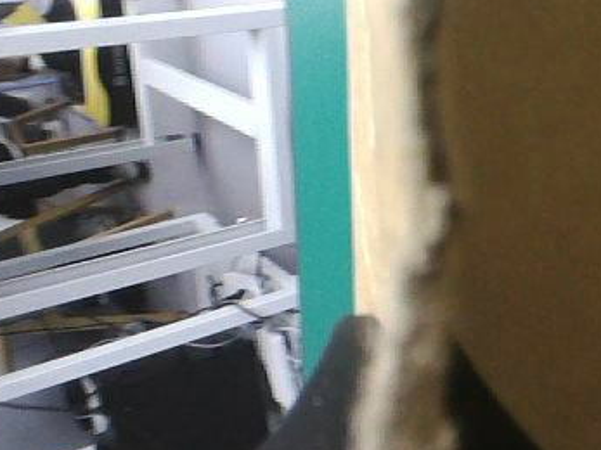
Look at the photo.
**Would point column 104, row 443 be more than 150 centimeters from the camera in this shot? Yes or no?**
yes

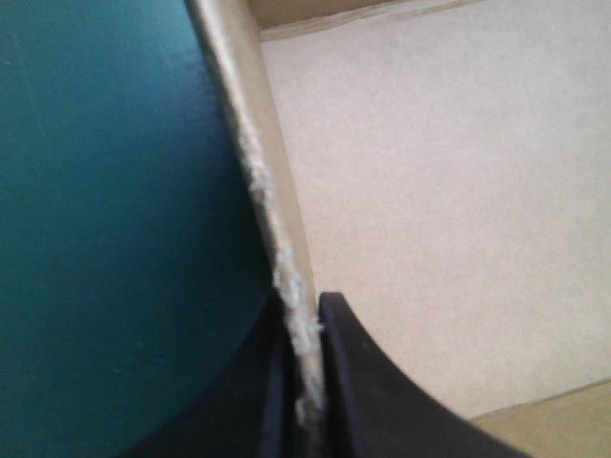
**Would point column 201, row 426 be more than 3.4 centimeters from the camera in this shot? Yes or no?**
yes

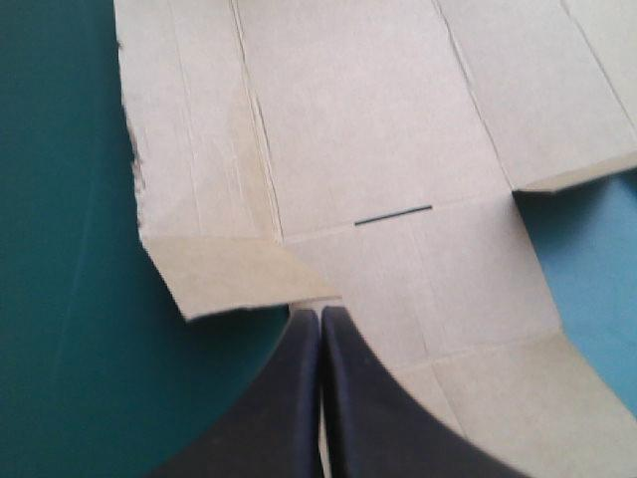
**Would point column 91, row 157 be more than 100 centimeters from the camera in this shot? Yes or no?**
no

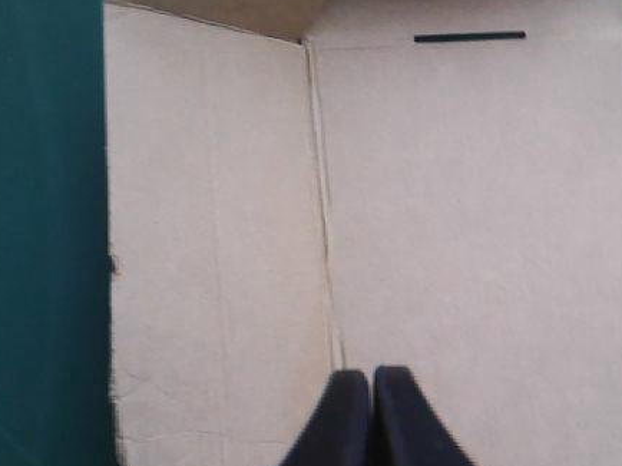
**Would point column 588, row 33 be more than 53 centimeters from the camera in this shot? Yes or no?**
no

